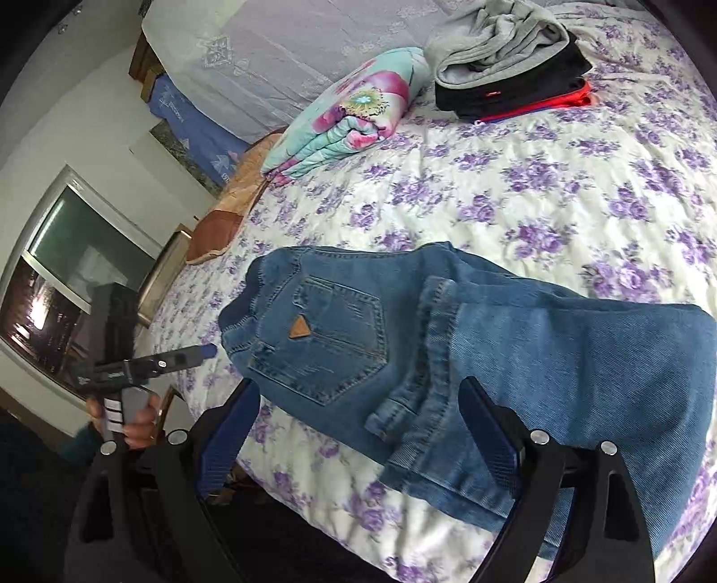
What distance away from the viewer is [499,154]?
0.912 ft

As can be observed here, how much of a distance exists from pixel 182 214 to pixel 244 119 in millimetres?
889

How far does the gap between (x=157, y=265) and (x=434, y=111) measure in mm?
1673

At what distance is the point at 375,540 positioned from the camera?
0.146 m

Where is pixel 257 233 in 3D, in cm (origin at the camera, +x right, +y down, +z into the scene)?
(-22.9, -16.1, 57.5)

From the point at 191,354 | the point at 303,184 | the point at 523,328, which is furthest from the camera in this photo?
the point at 303,184

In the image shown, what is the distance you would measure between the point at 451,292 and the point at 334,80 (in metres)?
0.941

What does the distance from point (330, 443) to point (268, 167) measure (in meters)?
0.732

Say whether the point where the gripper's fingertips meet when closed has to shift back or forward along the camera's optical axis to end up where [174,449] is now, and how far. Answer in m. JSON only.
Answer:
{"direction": "back", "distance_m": 0.069}

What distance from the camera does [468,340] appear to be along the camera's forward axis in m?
0.153

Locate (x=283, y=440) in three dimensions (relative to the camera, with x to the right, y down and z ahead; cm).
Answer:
(-7.3, 13.0, 23.7)

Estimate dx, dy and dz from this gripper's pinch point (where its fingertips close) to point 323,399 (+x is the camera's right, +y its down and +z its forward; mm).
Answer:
(-30, 37, 79)

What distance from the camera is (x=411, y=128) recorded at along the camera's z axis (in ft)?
1.451

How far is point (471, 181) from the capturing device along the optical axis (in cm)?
28.5

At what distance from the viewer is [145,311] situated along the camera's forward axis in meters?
1.292

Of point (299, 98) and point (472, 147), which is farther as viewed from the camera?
point (299, 98)

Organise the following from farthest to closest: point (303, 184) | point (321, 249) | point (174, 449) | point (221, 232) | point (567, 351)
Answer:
point (221, 232) → point (303, 184) → point (321, 249) → point (567, 351) → point (174, 449)

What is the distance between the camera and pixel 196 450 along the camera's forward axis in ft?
0.209

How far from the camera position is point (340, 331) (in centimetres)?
23.9

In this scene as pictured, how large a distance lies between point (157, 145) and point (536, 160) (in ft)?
6.622

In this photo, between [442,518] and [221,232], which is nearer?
[442,518]

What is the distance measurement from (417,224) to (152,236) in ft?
5.842

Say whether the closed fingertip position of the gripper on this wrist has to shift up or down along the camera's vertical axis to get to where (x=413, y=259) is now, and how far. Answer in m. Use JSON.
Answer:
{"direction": "up", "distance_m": 0.074}

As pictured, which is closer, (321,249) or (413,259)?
(413,259)

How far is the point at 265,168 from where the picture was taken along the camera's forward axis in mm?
693

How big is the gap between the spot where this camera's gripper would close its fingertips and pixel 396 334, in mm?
85

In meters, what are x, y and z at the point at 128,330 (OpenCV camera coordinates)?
(-0.262, 0.028, 0.231)
